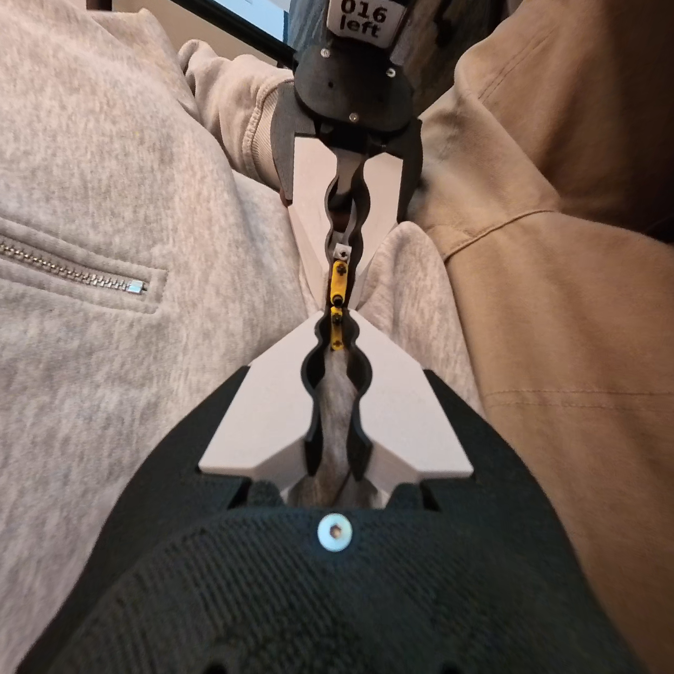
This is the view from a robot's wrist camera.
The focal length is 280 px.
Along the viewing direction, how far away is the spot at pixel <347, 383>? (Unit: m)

around 0.145 m

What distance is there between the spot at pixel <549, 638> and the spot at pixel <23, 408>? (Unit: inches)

around 5.9 in

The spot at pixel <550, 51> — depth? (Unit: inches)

around 6.0 in

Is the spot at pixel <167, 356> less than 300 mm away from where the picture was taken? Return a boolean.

true

